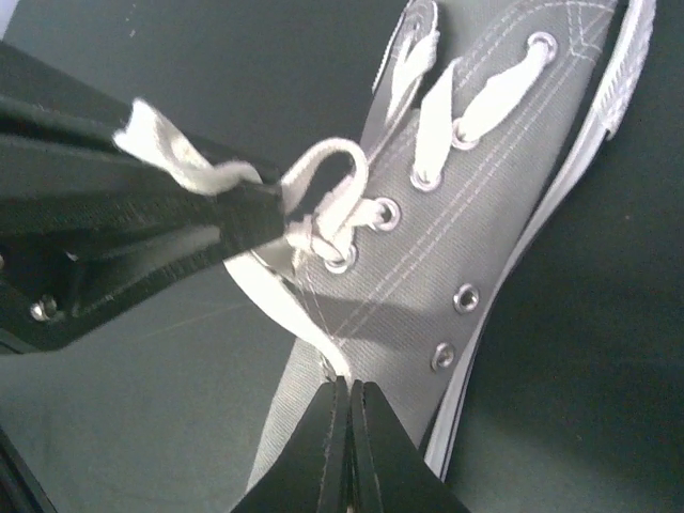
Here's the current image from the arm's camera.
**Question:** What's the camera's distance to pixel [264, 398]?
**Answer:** 192 mm

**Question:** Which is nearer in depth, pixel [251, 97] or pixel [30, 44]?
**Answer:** Pixel [251, 97]

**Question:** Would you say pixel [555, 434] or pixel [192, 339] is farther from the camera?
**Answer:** Pixel [192, 339]

